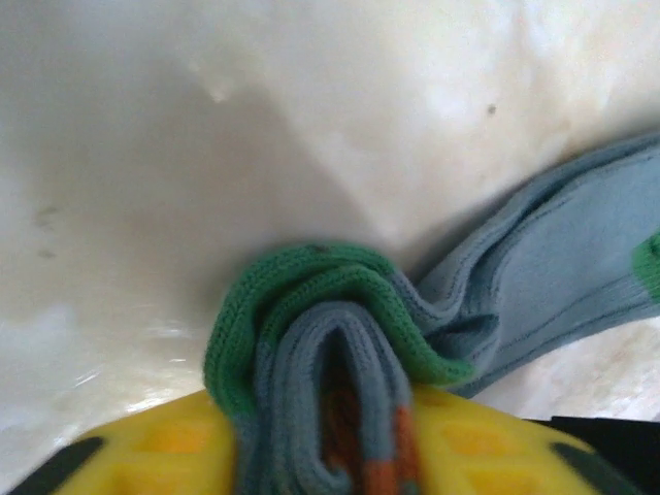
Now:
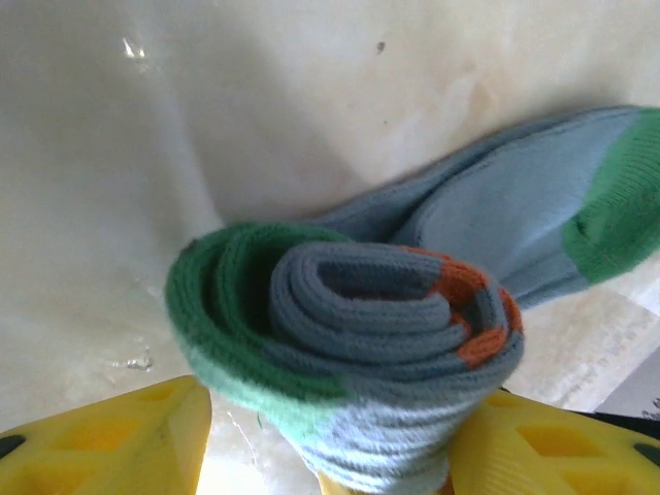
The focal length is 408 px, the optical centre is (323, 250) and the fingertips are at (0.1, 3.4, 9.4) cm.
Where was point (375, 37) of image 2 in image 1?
[488, 102]
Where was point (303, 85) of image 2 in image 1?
[420, 144]
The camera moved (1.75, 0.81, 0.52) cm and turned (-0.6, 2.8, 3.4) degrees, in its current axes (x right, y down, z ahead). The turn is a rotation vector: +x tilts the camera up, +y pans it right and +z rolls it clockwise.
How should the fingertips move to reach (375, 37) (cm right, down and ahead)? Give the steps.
Same point in image 1: (488, 102)
Lens distortion: small
Corrected for the turn = (488, 102) rotated by (0.6, -2.8, -3.4) degrees = (457, 91)
Parallax in x = 457 − 375 = 82 px
Pixels from centre = 457 − 323 = 134 px
Depth = (focal length × move right − pixels from centre × move ahead) / parallax = (408 × 1.75 − 134 × 0.52) / 82 = (714 − 69.68) / 82 = 644.32 / 82 = 7.9 cm
Right of the camera = (x − centre x) × depth / focal length = (375 − 323) × 7.9 / 408 = 1.0 cm
Down from the camera = (y − centre y) × depth / focal length = (37 − 250) × 7.9 / 408 = -4.1 cm
Offset = (right, down, depth) − fingertips = (1.0, -4.1, 7.9) − (0.1, 3.4, 9.4) = (0.9, -7.5, -1.5) cm
Between the fingers? no
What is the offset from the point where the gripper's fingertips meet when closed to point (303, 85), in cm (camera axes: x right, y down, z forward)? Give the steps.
Same point in image 1: (420, 144)
Lens distortion: small
Corrected for the turn = (420, 144) rotated by (0.6, -2.8, -3.4) degrees = (393, 136)
Parallax in x = 393 − 303 = 90 px
Pixels from centre = 393 − 323 = 70 px
Depth = (focal length × move right − pixels from centre × move ahead) / parallax = (408 × 1.75 − 70 × 0.52) / 90 = (714 − 36.4) / 90 = 677.6 / 90 = 7.5 cm
Right of the camera = (x − centre x) × depth / focal length = (303 − 323) × 7.5 / 408 = -0.4 cm
Down from the camera = (y − centre y) × depth / focal length = (85 − 250) × 7.5 / 408 = -3.0 cm
Offset = (right, down, depth) − fingertips = (-0.4, -3.0, 7.5) − (0.1, 3.4, 9.4) = (-0.5, -6.4, -1.9) cm
Between the fingers? no
